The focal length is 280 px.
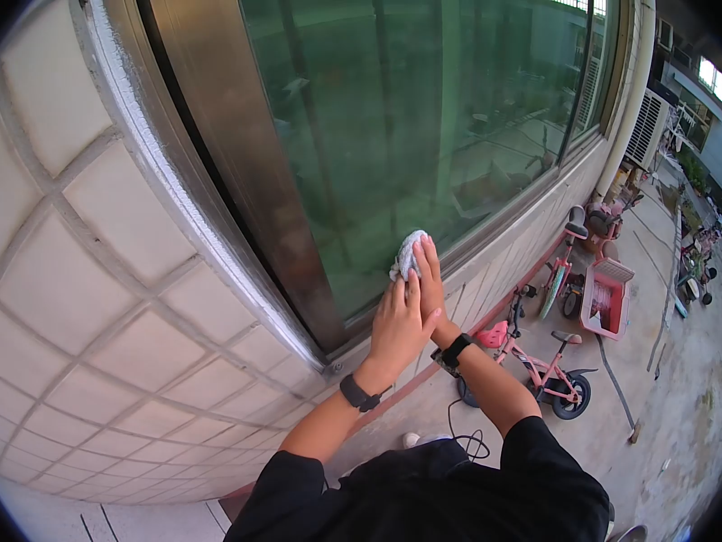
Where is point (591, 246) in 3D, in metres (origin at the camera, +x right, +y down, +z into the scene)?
(1.878, -0.208, 1.670)

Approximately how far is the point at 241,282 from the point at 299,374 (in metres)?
0.22

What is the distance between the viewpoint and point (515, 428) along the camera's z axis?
307 mm

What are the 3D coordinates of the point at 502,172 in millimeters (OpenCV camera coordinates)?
(1094, -762, 1857)

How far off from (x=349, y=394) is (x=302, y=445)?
10.4 centimetres

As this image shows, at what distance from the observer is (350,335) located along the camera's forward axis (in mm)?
545

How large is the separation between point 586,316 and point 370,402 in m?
1.69

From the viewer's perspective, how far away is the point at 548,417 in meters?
1.17

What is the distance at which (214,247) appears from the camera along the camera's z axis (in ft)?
0.70

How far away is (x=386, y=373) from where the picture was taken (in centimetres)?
37.3

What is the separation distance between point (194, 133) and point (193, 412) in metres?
0.34

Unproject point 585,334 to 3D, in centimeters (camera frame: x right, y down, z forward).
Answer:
(168.6, 46.6, 154.1)

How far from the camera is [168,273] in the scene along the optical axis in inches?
6.48

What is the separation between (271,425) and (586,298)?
184.8cm

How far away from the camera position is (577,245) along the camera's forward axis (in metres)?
1.89

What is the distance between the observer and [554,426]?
1147 mm

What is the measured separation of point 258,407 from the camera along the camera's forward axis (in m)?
0.40
